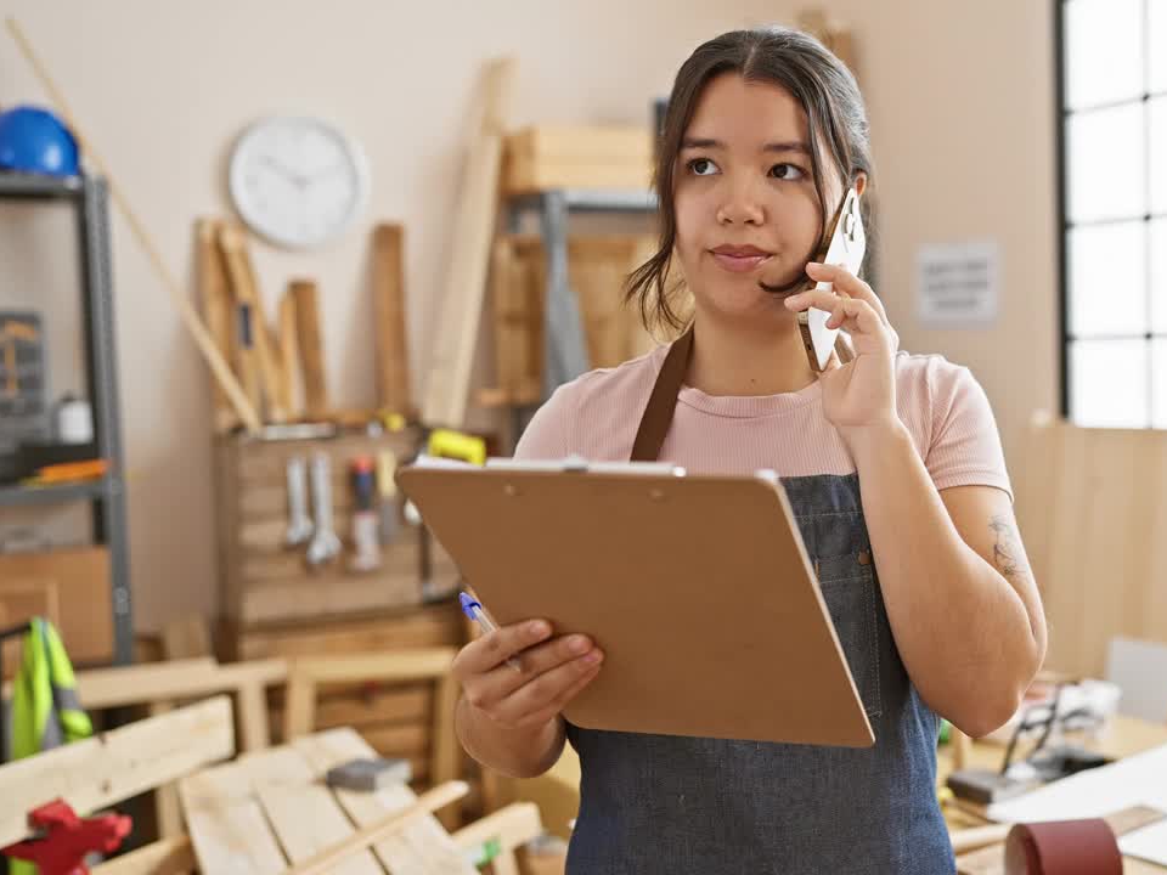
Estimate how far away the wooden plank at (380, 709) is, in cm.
384.8
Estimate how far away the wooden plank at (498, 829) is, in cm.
243.2
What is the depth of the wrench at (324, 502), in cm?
376.2
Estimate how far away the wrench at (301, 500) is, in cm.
373.2
